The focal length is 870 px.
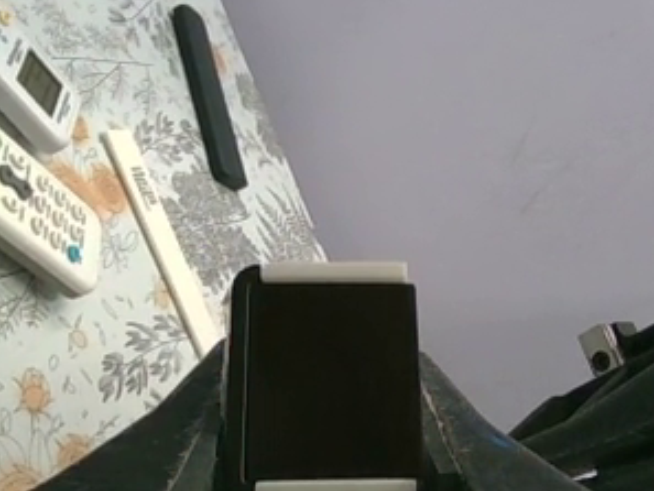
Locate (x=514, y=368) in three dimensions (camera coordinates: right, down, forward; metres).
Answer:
(0.175, 0.115, 0.803)

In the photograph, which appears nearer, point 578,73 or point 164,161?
point 164,161

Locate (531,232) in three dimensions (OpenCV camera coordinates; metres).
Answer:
(0.187, -0.012, 0.788)

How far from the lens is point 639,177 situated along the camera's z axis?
2.484 ft

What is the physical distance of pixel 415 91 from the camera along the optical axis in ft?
2.657

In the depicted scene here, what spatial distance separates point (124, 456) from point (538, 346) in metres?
0.738

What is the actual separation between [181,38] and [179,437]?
1.974 ft

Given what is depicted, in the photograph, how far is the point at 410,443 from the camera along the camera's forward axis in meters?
0.098

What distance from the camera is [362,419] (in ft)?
0.324

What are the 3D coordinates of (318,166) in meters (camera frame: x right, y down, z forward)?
(-0.008, -0.076, 0.842)

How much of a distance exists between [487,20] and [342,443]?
0.738 metres

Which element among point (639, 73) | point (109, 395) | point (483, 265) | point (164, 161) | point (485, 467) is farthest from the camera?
point (483, 265)

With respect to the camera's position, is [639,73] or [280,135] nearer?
[639,73]

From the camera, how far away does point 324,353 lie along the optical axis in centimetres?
10.2

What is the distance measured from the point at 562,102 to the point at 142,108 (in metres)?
0.394

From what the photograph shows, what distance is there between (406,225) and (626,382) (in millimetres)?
629

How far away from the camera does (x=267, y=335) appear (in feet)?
0.338

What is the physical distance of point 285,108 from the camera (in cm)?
84.7

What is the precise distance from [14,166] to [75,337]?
3.33 inches

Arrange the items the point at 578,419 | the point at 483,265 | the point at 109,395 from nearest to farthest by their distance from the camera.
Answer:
1. the point at 578,419
2. the point at 109,395
3. the point at 483,265

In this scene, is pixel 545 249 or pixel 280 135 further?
pixel 280 135

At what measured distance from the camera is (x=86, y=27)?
534 mm

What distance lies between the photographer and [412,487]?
0.316 ft
